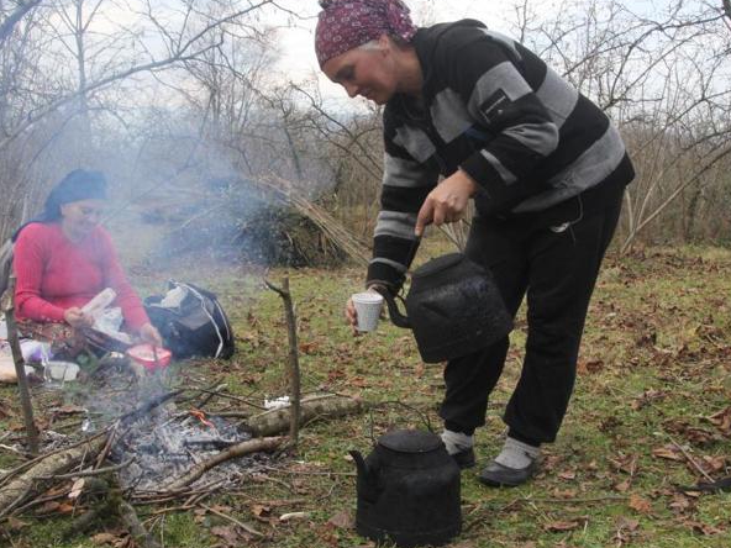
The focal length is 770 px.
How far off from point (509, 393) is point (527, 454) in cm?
133

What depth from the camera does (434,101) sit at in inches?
98.0

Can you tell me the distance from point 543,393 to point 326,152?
10131mm

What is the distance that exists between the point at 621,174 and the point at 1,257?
3646 mm

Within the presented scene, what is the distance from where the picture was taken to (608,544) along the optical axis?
2.36 metres

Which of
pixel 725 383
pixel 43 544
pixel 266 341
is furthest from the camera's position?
pixel 266 341

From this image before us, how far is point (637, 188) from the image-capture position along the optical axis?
1342cm

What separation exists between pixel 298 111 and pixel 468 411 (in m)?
9.15

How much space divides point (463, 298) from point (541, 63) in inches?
33.5

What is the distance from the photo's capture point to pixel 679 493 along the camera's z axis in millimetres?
2736

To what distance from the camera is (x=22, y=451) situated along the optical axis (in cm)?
304

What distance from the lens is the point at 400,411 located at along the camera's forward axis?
3.76m

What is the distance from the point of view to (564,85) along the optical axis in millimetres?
2590

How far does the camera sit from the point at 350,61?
2395 mm

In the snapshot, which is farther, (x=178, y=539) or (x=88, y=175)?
(x=88, y=175)

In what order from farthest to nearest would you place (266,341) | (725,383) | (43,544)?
(266,341) > (725,383) > (43,544)

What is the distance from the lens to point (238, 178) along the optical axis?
37.8 feet

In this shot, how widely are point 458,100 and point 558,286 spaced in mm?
728

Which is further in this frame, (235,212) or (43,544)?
(235,212)

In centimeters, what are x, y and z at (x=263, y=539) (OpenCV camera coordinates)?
(-32, 85, 246)

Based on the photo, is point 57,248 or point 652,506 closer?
point 652,506

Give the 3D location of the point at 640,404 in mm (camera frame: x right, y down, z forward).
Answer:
(1343, 636, 3749)

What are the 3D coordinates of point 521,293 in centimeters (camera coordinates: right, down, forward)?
(58, 7, 286)
